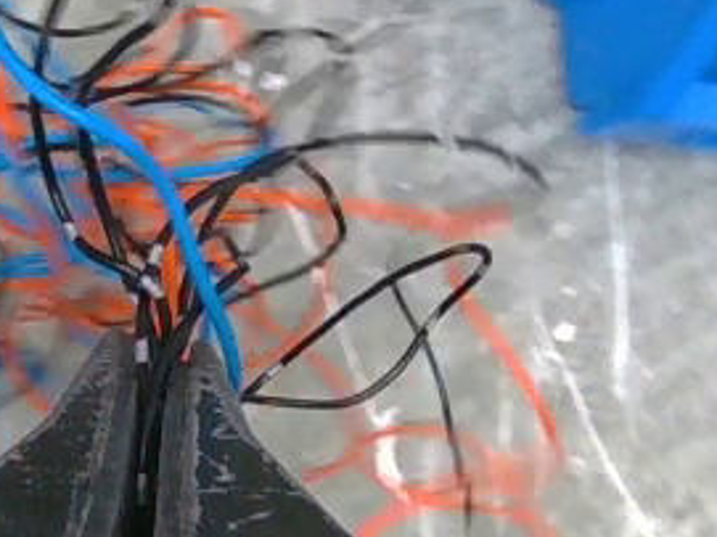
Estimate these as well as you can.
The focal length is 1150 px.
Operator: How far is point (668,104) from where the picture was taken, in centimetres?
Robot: 39.1 cm
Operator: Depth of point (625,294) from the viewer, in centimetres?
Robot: 44.9 cm
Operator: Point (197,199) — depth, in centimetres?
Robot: 37.0 cm
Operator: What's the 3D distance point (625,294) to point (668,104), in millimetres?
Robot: 87 mm
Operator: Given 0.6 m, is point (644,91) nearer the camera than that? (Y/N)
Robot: Y
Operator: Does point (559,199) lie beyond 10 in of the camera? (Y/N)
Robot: Y
